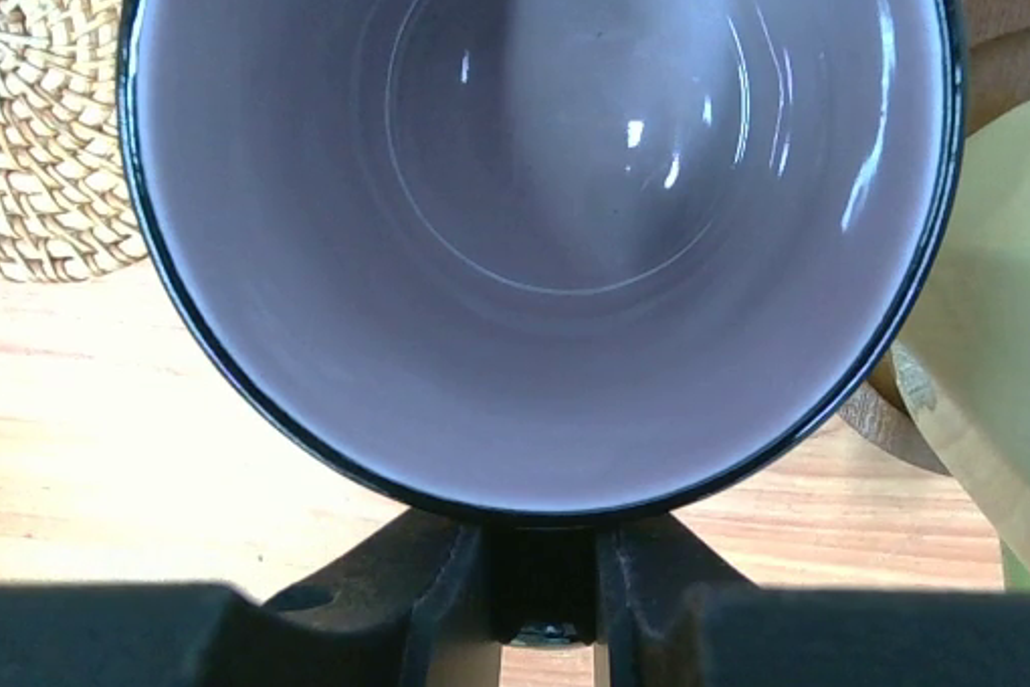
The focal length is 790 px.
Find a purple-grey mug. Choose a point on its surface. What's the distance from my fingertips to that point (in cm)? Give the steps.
Where the fingertips would meet: pixel (552, 454), depth ≈ 14.9 cm
Purple-grey mug: pixel (544, 182), depth ≈ 13.8 cm
Forward = object depth - fingertip depth = 13.8 - 14.9 = -1.1 cm
Right of the fingertips ≈ -0.1 cm
Down from the fingertips ≈ -4.9 cm
Total distance = sqrt(forward^2 + right^2 + down^2) = sqrt((-1.1)^2 + (-0.1)^2 + (-4.9)^2) = 5.0 cm
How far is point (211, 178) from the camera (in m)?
0.09
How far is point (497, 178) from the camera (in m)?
0.14
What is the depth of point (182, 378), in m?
0.19
